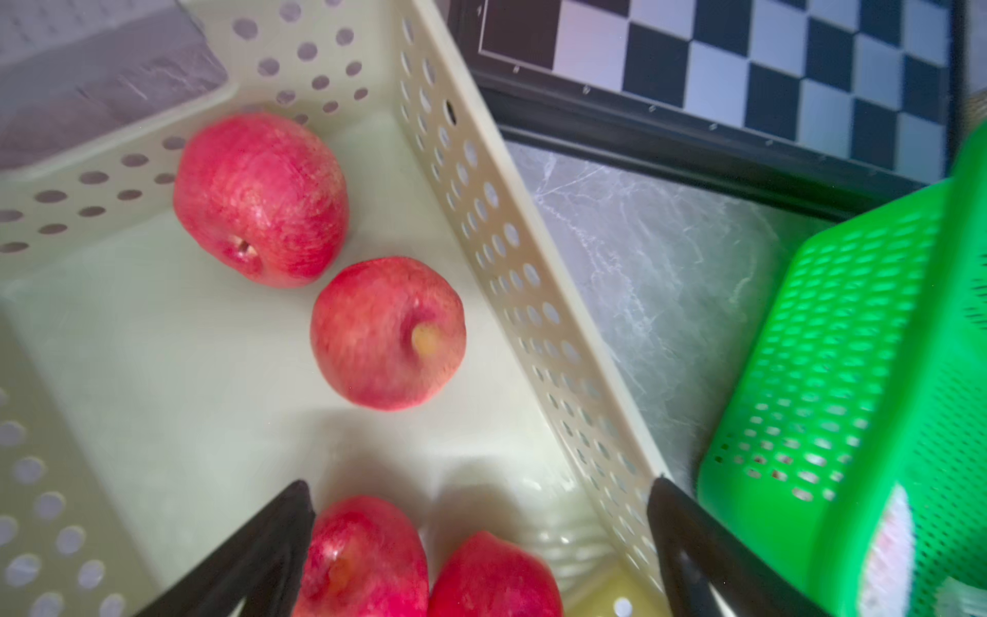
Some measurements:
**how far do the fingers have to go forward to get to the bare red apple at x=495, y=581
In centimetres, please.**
1.5 cm

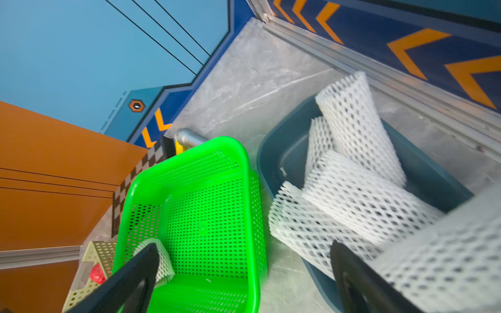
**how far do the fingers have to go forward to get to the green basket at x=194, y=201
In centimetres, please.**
28.0 cm

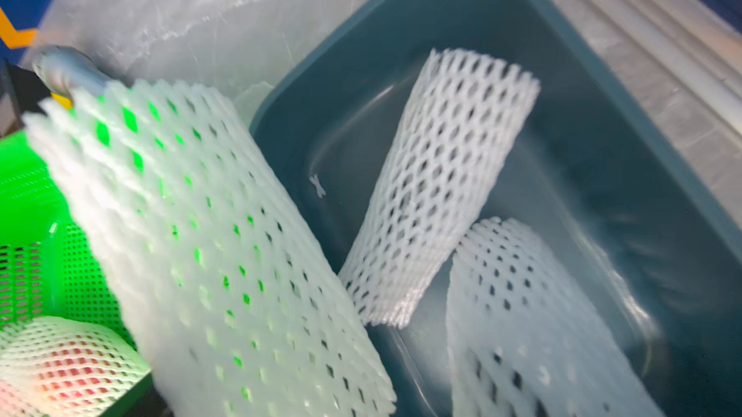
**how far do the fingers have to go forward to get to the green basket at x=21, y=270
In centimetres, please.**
18.9 cm

